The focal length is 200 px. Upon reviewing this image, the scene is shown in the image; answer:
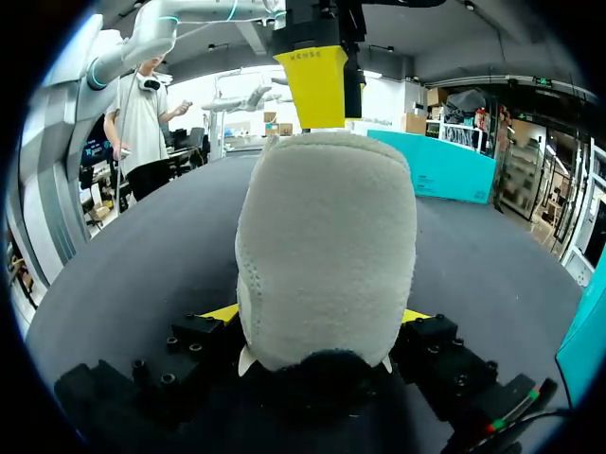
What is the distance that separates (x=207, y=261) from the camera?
0.183 metres

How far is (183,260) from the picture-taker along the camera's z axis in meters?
0.180

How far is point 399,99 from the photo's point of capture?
3825 mm

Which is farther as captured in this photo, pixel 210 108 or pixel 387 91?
pixel 387 91

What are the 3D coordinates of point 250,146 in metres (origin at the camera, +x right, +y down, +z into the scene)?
(-0.504, -0.667, 1.367)

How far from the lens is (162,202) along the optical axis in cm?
33.0

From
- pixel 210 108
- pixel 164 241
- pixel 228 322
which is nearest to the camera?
pixel 228 322

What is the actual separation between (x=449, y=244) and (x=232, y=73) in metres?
2.358

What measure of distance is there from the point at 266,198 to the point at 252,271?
24 mm

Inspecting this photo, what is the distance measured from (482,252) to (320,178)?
295 mm

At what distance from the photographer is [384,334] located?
0.062 m

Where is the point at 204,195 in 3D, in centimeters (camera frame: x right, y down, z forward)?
(-23.1, -7.8, 36.2)

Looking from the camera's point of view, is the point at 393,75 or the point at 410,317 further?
the point at 393,75

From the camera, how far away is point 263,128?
3.857 metres

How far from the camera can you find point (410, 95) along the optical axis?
367.5cm

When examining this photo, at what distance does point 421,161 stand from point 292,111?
4.230m

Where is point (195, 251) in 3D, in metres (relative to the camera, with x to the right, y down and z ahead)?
(-0.138, 0.021, 0.197)

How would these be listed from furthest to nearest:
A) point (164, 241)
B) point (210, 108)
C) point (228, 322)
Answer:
1. point (210, 108)
2. point (164, 241)
3. point (228, 322)

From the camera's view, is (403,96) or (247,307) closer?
(247,307)

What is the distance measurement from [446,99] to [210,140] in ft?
15.614

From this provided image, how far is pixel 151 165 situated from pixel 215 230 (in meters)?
1.018

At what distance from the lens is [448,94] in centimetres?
297.6

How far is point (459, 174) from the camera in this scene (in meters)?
0.383
